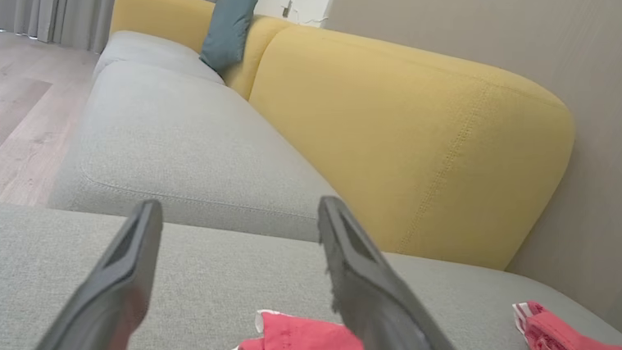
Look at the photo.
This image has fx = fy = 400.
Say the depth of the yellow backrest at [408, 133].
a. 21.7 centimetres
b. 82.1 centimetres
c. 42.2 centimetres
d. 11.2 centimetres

b

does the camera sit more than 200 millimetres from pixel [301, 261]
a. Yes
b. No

a

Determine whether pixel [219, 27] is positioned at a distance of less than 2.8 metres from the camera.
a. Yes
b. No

a

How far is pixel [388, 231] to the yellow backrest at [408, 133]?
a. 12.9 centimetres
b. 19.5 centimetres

b

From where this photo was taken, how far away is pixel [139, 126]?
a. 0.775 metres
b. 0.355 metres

a

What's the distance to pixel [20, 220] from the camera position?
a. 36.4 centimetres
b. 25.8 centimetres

a

